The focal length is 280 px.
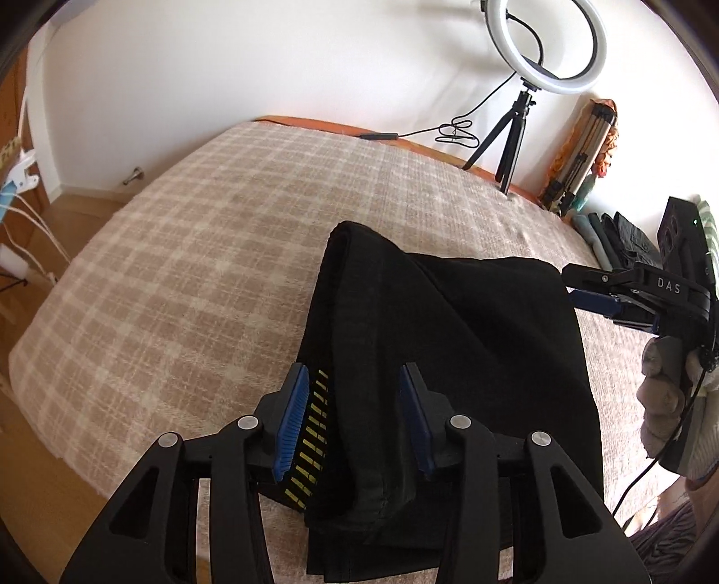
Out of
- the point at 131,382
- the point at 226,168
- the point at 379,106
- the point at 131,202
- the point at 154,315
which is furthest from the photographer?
the point at 379,106

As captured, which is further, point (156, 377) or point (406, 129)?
point (406, 129)

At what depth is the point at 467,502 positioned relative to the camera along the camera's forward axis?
0.145 feet

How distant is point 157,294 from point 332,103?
1.664ft

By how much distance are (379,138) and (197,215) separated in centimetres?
36.0

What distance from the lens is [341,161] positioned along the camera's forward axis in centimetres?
35.5

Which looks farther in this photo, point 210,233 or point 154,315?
point 210,233

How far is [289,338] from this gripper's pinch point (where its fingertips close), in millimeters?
63

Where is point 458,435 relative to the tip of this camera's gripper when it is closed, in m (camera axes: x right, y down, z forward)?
(0.030, 0.005, -0.062)

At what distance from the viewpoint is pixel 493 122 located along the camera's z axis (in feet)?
1.41

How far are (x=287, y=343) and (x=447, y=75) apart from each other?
54.9 cm

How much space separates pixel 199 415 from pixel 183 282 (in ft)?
0.35

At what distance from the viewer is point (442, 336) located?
177mm

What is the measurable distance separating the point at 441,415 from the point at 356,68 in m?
0.58

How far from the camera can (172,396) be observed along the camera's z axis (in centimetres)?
13.4

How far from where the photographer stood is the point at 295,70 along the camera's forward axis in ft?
1.36

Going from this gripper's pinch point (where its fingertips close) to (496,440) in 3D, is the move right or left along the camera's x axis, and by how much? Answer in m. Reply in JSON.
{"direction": "right", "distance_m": 0.043}

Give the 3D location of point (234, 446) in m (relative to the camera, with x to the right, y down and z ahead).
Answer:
(-0.033, 0.041, 0.063)

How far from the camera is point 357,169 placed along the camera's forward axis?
1.136 feet

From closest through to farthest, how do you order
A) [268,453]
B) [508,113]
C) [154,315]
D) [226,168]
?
[268,453] → [154,315] → [226,168] → [508,113]

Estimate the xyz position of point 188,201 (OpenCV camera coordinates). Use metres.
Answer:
(-0.180, -0.105, 0.247)

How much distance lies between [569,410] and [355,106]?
596mm

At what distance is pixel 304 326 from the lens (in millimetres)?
183

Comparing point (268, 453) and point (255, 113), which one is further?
point (255, 113)

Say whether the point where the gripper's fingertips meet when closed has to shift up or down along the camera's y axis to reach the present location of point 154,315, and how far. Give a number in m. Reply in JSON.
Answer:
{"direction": "up", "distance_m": 0.022}

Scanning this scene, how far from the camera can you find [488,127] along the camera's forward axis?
1.443 feet

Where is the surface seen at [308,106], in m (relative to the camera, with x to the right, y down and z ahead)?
(-0.097, -0.406, 0.479)
